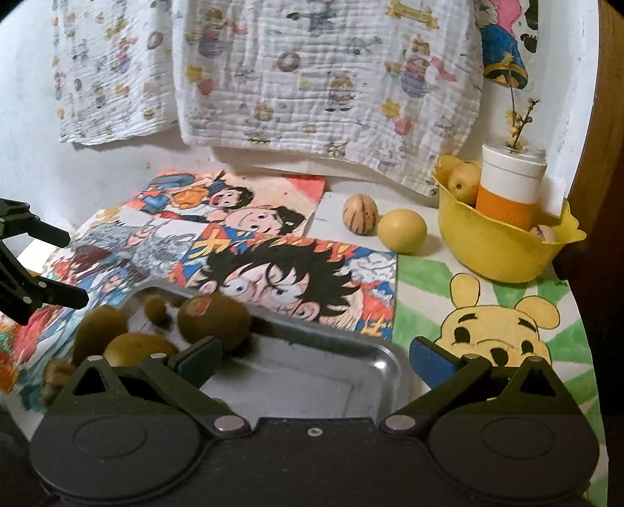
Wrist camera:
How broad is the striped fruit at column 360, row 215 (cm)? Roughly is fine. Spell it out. Five centimetres.
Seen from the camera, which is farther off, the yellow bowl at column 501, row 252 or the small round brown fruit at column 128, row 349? The yellow bowl.
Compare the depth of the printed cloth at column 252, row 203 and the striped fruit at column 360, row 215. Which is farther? The printed cloth.
